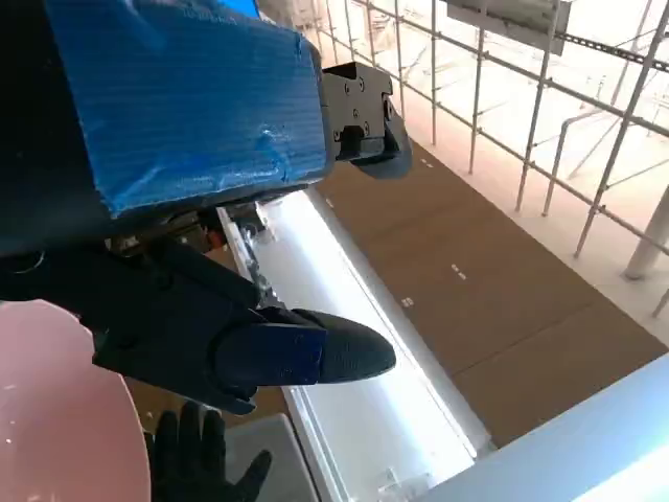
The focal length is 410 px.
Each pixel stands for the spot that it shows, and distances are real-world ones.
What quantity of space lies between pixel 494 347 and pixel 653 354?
64.1 cm

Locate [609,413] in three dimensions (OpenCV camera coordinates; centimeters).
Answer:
(66.0, 38.2, 96.8)

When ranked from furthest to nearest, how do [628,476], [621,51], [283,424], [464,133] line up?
[464,133] → [621,51] → [283,424] → [628,476]

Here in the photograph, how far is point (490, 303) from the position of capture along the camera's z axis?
205.7 cm

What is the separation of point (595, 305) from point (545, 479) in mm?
1279

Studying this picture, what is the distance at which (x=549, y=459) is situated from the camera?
3.098ft

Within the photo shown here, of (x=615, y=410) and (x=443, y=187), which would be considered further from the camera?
(x=443, y=187)

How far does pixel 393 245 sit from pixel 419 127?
150.3 centimetres

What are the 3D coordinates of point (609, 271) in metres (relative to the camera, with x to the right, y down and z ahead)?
(1.475, 0.095, 2.164)

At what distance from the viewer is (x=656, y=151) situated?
2277 millimetres

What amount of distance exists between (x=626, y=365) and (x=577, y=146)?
141.5cm

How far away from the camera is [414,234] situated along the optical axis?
2459 millimetres

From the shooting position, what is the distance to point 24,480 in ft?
0.970

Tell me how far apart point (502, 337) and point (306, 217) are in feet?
5.180

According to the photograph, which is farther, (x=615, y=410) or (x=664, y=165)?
(x=664, y=165)

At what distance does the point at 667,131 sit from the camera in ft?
7.093

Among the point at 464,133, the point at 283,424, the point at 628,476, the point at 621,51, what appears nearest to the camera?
the point at 628,476

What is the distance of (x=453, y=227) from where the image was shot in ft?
7.946

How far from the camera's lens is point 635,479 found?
908 millimetres

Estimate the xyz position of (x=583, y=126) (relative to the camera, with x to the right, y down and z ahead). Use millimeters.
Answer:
(1524, -775, 2470)

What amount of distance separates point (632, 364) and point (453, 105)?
2.339m

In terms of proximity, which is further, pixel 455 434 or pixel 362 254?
pixel 362 254

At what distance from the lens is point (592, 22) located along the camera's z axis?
7.558ft
